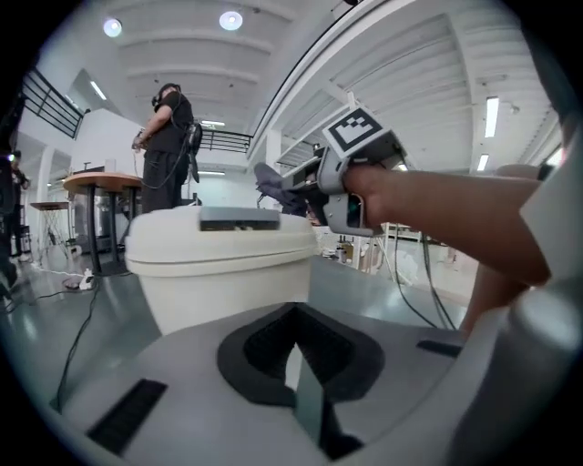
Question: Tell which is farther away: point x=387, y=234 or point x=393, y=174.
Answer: point x=387, y=234

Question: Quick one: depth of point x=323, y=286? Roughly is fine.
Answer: 33 inches

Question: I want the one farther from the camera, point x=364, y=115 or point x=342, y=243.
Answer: point x=342, y=243

